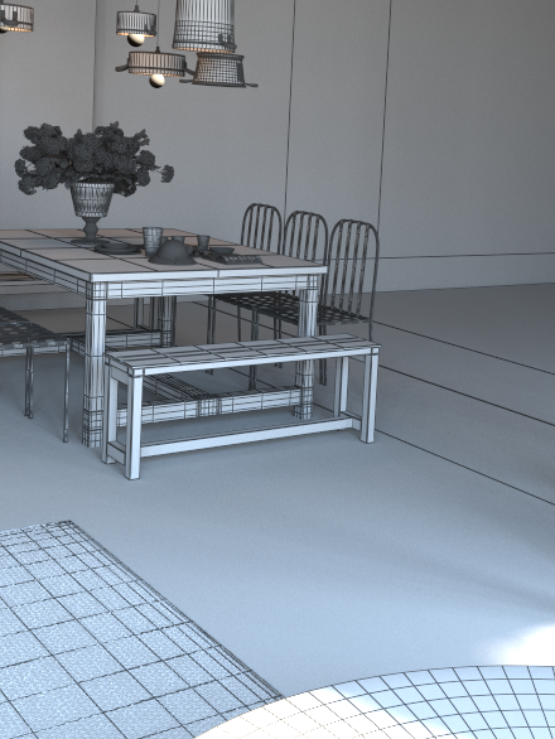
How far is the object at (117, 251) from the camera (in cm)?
563.7
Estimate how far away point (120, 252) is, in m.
5.629
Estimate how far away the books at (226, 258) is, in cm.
556.3
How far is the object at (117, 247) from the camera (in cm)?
563.6
